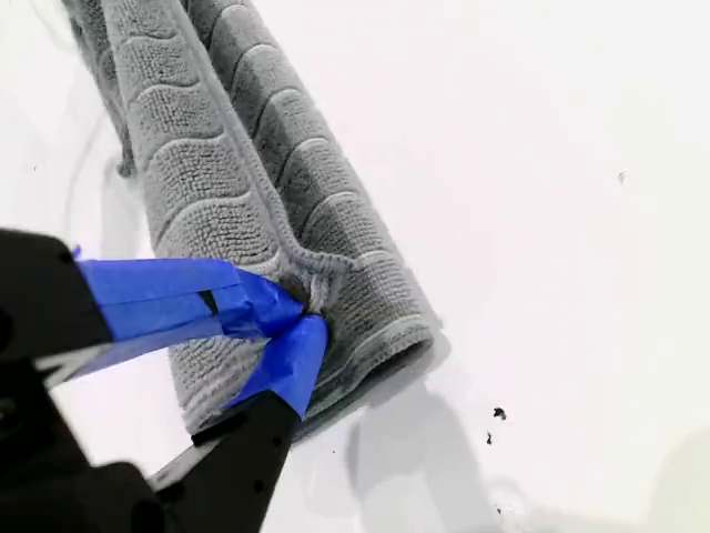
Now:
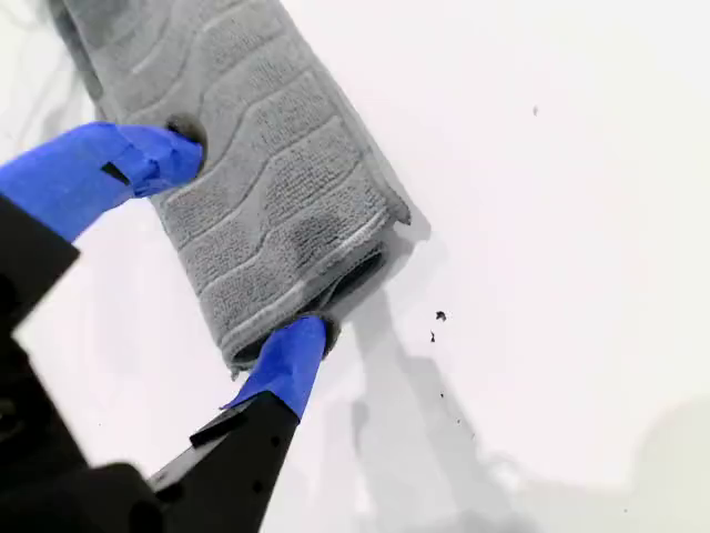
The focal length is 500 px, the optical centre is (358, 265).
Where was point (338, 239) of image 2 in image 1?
moved
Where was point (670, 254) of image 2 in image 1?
out of view
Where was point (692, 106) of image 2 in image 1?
out of view
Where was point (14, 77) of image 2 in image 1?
out of view
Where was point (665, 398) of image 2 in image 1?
out of view
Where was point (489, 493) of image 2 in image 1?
out of view
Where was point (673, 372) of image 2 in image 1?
out of view
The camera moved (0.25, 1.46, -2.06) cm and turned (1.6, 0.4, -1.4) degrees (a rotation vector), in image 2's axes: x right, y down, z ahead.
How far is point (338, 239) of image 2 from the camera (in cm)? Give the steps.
In image 1: it moved, so can't triangulate
Depth by eye ≈ 17.8 cm
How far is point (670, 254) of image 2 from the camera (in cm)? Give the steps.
In image 1: out of view, so can't triangulate
Depth by eye ≈ 15.5 cm
